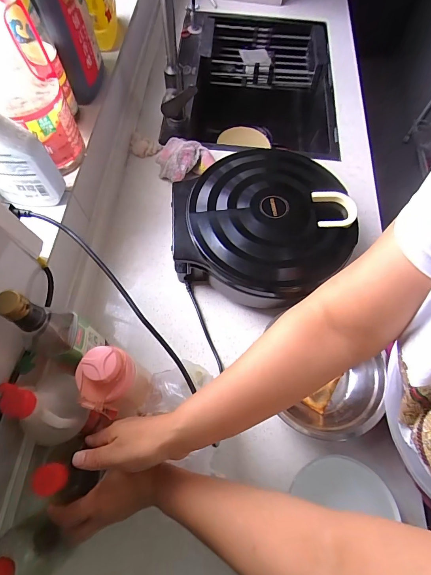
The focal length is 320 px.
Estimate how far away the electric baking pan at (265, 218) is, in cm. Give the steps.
Endpoints: (172, 229), (359, 229)
Physical size ≈ 35.7 cm
Apparent size = 359 - 172 = 187 px
Distance = focal length × physical size / apparent size = 320 × 35.7 / 187 = 61.1 cm
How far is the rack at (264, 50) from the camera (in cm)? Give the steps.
Endpoints: (199, 49), (328, 58)
Physical size ≈ 37.7 cm
Apparent size = √((328 - 199)² + (58 - 49)²) = 129 px
Distance = focal length × physical size / apparent size = 320 × 37.7 / 129 = 93.5 cm
